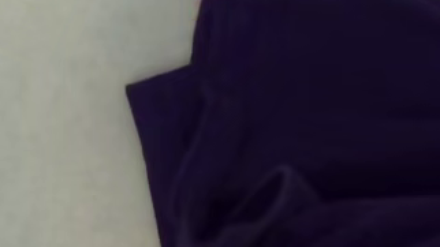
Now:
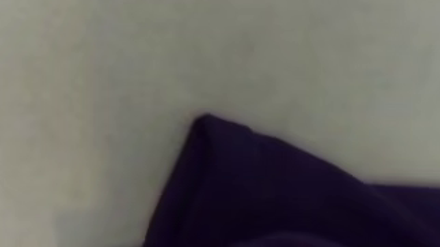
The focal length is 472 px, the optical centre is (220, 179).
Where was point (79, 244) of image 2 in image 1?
[140, 60]
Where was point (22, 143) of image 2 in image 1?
out of view
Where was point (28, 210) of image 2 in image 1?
[99, 35]
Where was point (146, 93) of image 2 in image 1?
out of view
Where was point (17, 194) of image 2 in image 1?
[90, 24]
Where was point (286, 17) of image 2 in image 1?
out of view
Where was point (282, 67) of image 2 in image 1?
out of view
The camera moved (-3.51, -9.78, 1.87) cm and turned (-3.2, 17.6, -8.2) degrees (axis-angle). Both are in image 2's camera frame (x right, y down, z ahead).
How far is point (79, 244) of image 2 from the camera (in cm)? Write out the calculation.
Same point in image 1: (140, 60)
Lens distortion: too large to triangulate
Estimated depth ≈ 16.4 cm
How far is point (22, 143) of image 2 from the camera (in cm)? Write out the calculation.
Same point in image 1: out of view, so can't triangulate
Estimated depth ≈ 14.8 cm
